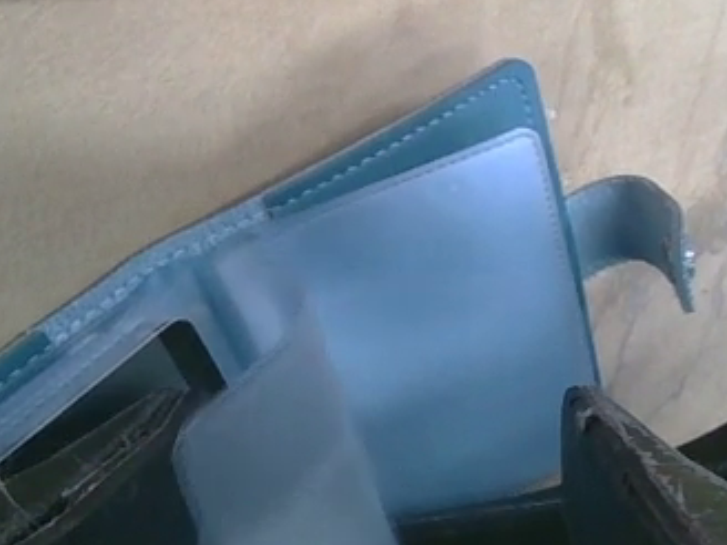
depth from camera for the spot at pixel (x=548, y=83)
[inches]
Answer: 8.9 inches
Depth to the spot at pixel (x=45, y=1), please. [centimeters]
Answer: 14.2 centimeters
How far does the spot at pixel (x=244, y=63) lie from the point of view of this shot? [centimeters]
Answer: 16.8 centimeters
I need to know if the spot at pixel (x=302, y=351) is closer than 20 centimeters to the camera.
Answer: Yes
